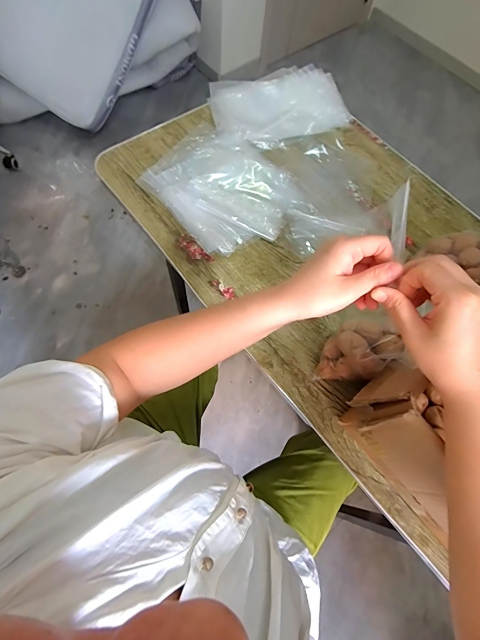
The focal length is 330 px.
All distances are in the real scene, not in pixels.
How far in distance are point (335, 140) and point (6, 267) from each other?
53.89 inches

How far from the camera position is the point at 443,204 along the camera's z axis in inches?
26.53

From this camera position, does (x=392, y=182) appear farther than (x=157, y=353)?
Yes

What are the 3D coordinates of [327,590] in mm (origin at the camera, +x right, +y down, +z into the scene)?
(266, 823, 1012)

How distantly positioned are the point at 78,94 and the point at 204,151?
1.34 metres

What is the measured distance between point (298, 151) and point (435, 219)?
305 millimetres

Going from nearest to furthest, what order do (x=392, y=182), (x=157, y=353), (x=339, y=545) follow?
(x=157, y=353), (x=392, y=182), (x=339, y=545)

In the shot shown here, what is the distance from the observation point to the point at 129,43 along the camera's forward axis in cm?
138.8

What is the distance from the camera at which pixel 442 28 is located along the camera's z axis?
6.526 ft

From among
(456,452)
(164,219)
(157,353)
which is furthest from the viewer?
(164,219)

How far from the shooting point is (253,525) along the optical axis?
317mm

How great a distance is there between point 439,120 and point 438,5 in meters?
0.72

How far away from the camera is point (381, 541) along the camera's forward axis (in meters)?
1.05

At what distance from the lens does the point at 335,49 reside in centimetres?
195.2

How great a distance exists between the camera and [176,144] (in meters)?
0.67

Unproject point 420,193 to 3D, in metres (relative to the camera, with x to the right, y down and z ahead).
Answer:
(0.360, -0.252, 0.666)

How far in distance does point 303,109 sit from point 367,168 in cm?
18.6

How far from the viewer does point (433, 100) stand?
75.89 inches

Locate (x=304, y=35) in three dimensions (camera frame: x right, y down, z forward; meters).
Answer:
(0.367, -1.622, 1.900)

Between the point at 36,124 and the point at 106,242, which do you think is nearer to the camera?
the point at 106,242

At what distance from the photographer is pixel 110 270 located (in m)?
1.41

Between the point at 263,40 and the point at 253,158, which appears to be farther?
the point at 263,40

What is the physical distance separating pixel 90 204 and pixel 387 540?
1773mm
